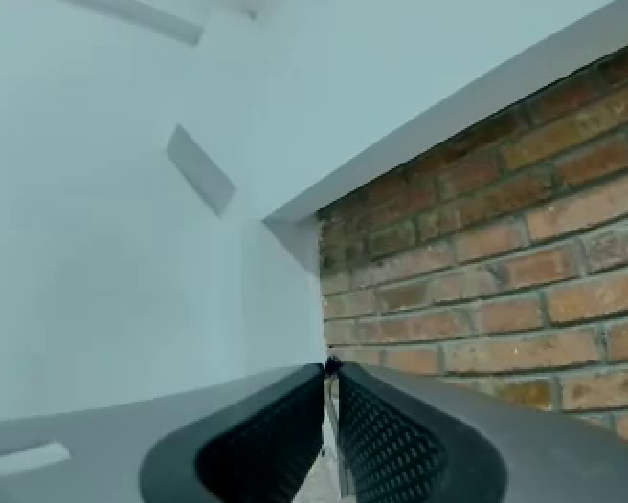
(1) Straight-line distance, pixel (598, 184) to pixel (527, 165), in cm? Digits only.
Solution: 10.8
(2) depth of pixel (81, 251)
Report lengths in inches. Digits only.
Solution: 21.1
